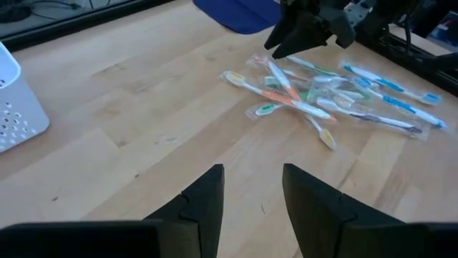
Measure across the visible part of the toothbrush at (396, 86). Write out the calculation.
Real size ≈ 17.9 cm
Edge pixels: (347, 70), (440, 102)
Size in the image = √((440 − 347)² + (102 − 70)²) = 98 px
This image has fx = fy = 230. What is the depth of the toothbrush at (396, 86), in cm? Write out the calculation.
Depth = focal length × real size ÷ size in the image = 230 × 17.9 ÷ 98 = 42.0 cm
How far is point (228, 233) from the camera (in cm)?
25.2
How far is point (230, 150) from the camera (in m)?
0.312
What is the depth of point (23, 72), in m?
0.338
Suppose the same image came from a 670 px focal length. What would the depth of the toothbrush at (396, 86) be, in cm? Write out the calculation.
Depth = focal length × real size ÷ size in the image = 670 × 17.9 ÷ 98 = 122.4 cm
